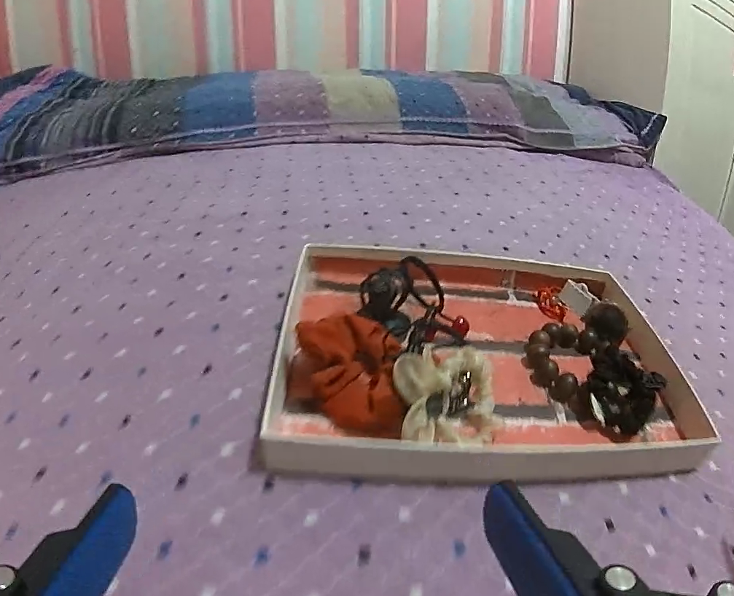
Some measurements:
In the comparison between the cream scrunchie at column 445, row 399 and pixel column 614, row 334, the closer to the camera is the cream scrunchie at column 445, row 399.
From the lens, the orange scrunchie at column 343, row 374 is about 287 mm away.
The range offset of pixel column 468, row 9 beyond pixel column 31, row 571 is 1342 mm.
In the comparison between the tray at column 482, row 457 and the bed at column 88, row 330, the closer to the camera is the tray.
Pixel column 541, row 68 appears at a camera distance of 1534 mm.
